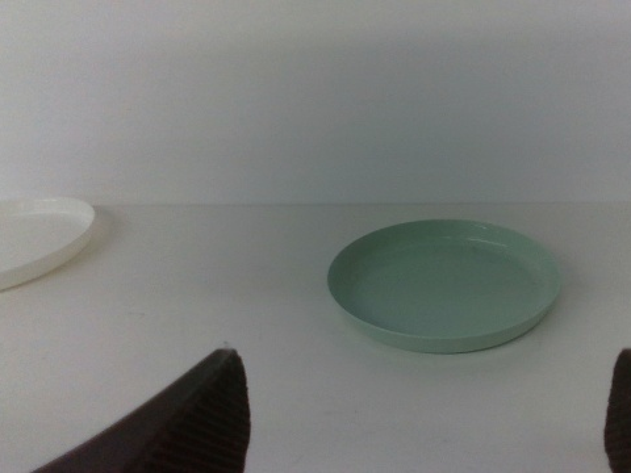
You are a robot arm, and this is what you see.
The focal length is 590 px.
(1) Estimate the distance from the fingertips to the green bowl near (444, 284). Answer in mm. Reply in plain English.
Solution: I estimate 378 mm.
